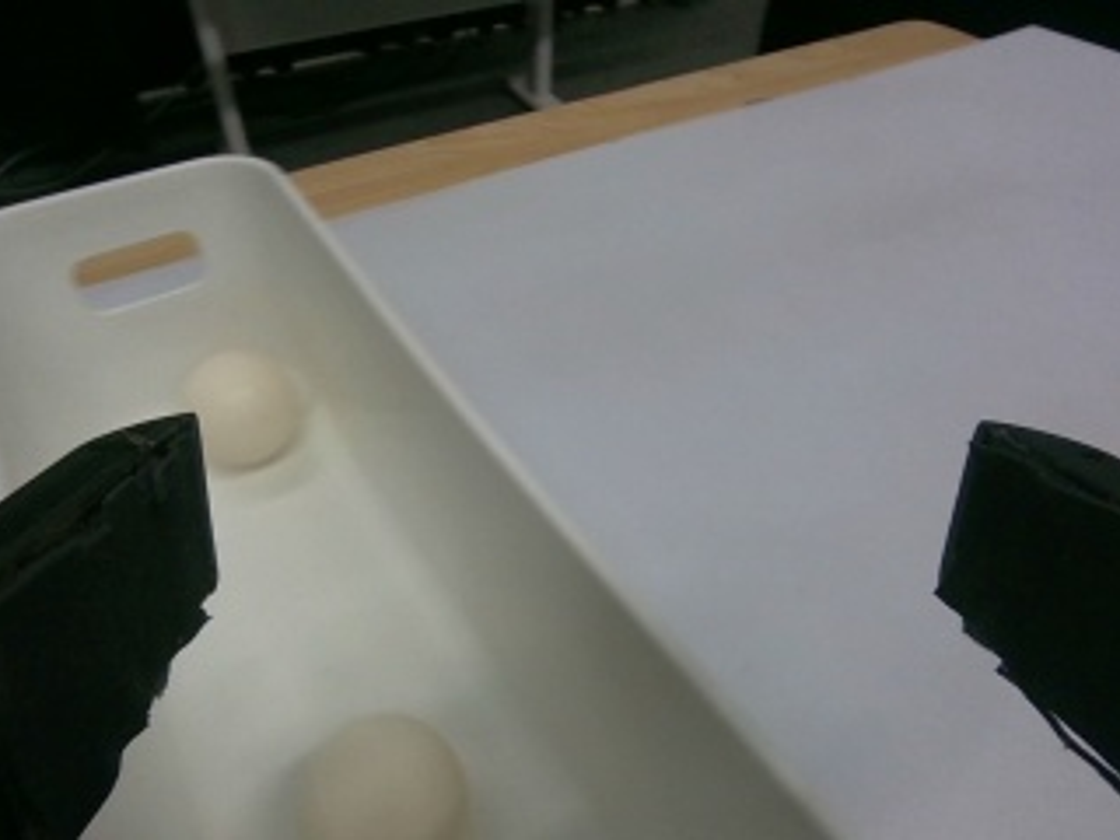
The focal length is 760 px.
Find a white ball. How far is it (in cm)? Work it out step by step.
Position in the image: (243, 393)
Opposite edges: (228, 350), (263, 461)
Size in the image = sqrt((263 - 228)^2 + (461 - 350)^2) = 116 px
True size ≈ 4.3 cm
Distance from the camera = focal length * true size / size in the image = 760 * 4.3 / 116 = 28.2 cm
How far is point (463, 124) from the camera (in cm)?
186.9
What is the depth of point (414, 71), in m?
2.083
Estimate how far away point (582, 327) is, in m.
0.338
